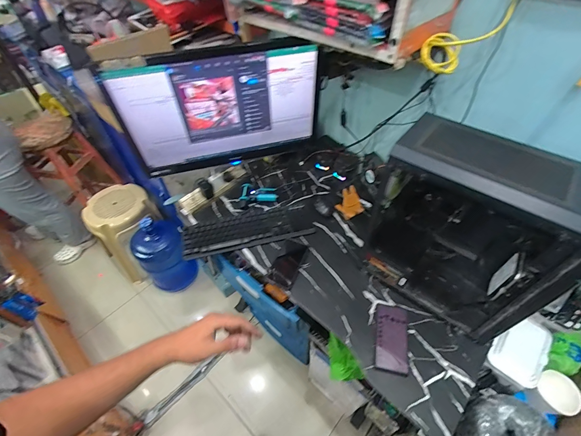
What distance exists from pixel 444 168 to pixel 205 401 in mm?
1448

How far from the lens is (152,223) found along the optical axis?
1.454 metres

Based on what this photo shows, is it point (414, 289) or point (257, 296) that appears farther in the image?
point (257, 296)

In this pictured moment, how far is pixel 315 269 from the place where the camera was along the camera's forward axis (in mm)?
886

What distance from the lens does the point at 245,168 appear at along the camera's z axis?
116.7cm

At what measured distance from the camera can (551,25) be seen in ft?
1.890

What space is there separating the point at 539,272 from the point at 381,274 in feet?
1.212

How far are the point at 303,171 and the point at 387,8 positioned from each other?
2.284ft

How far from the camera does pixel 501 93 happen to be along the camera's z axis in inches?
27.25

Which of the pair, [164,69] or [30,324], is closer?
[164,69]

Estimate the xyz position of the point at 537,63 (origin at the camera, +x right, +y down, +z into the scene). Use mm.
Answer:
(532, -332, 625)

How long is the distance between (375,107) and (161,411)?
1561mm

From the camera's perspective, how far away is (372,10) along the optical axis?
1.670 ft

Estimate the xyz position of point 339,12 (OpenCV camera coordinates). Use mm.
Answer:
(92, -386, 546)

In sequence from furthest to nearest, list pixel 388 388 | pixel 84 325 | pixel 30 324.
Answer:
pixel 84 325 > pixel 30 324 > pixel 388 388

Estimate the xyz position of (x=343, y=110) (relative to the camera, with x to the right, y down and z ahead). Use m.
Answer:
(0.170, -0.345, 0.932)

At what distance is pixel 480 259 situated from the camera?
737 millimetres

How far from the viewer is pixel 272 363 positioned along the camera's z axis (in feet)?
4.808

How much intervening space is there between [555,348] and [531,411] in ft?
0.974

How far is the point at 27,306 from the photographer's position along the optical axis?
125.1cm

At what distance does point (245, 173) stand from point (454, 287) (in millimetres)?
814

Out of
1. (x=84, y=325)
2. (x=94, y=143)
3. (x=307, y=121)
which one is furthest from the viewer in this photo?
(x=94, y=143)

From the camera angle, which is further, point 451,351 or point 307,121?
point 307,121
